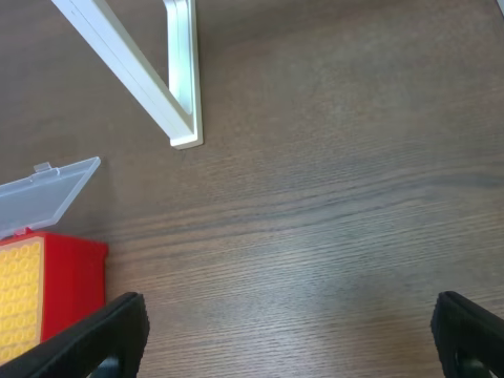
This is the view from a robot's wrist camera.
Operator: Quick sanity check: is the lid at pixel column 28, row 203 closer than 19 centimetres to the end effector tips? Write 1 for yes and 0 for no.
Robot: 0
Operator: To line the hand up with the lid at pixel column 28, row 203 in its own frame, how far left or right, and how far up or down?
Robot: 24.7 centimetres to the left, 8.7 centimetres down
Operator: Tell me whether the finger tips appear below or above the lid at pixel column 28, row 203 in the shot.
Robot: below
